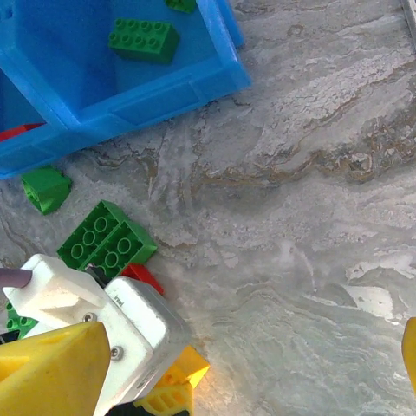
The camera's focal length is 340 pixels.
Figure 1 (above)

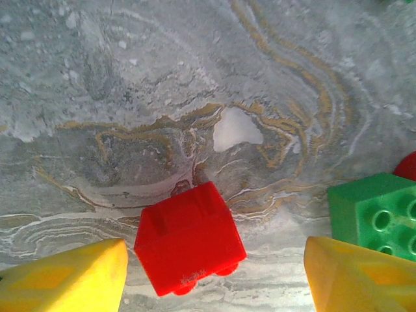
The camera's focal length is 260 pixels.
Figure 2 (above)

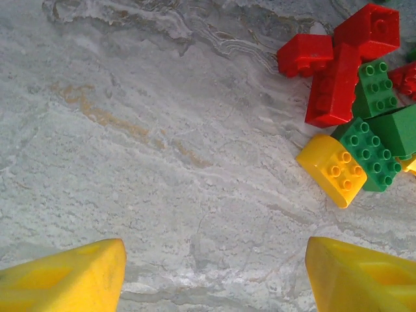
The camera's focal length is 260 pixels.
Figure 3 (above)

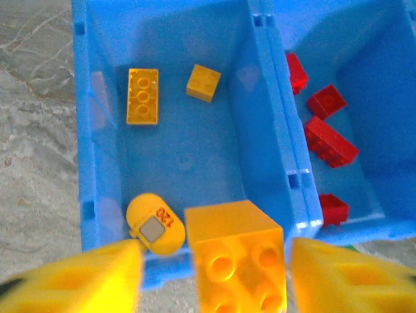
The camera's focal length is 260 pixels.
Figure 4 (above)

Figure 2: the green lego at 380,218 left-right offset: 6.8 centimeters to the right
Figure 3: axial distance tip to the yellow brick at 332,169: 11.2 centimeters
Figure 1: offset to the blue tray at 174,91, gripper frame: 6.1 centimeters to the left, 4.2 centimeters up, 20.8 centimeters forward
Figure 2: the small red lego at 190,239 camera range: 8.0 centimeters
